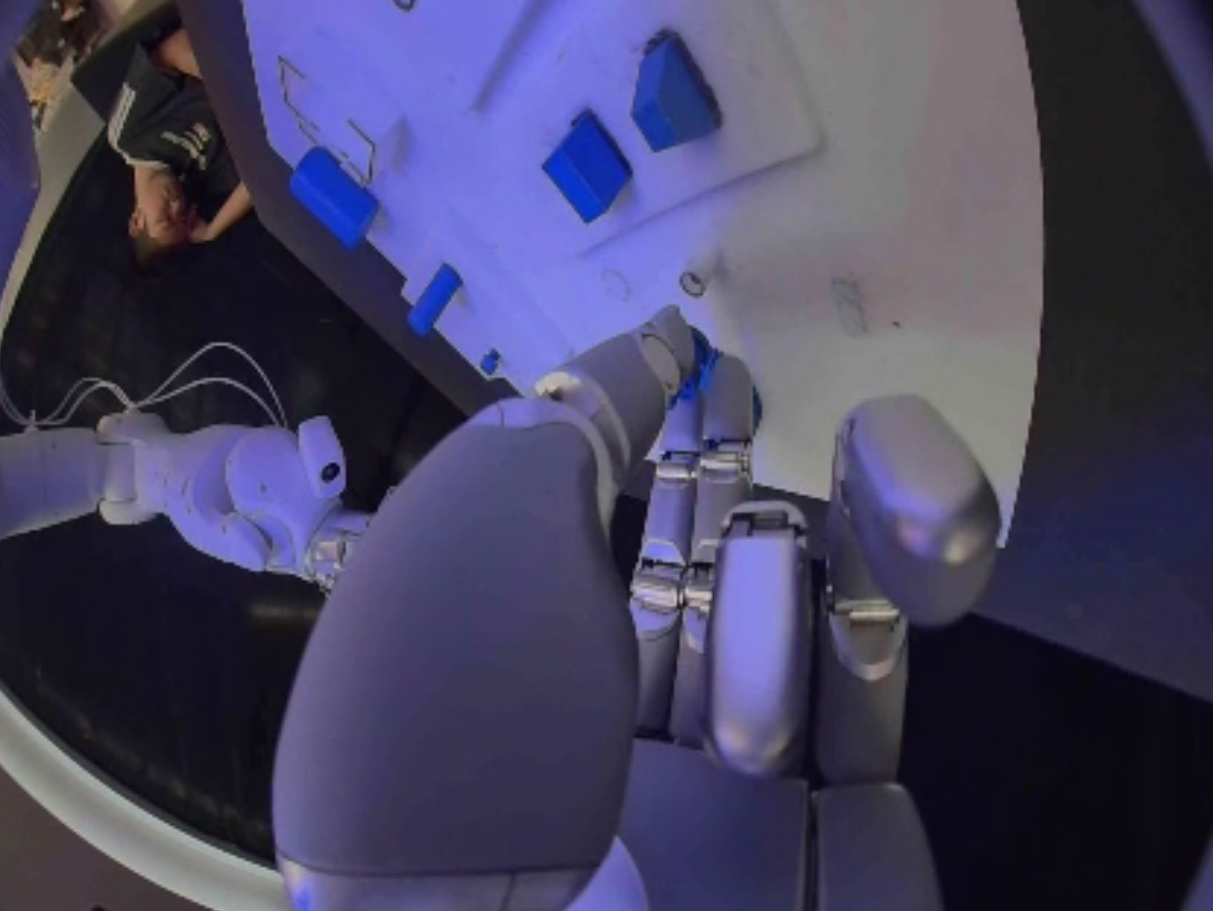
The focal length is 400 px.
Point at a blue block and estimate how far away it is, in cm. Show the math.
Location: (587, 168)
Edge pixels: (565, 139), (613, 198)
Apparent size = √((613 − 565)² + (198 − 139)²) = 76 px
Actual size ≈ 2.0 cm
Depth = focal length × actual size / apparent size = 400 × 2.0 / 76 = 10.5 cm
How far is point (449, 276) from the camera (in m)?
0.220
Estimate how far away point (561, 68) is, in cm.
9.0
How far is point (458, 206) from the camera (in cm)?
18.9
